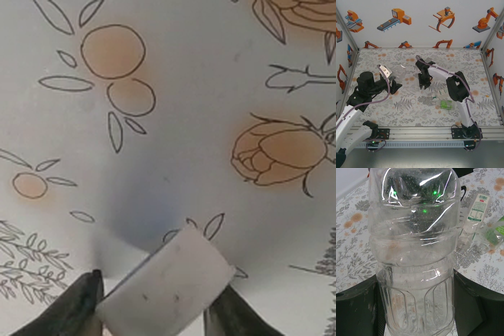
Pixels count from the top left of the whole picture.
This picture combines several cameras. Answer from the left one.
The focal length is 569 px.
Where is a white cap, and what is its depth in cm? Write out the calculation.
Position in the image: (163, 286)
Opposite edges: (138, 264), (192, 322)
Size in the image = sqrt((192 - 138)^2 + (322 - 264)^2) = 79 px
Real size ≈ 1.8 cm
Distance from the camera = focal length * real size / size in the image = 569 * 1.8 / 79 = 13.0 cm
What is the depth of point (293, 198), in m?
0.125
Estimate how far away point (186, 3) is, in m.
0.099
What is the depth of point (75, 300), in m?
0.121
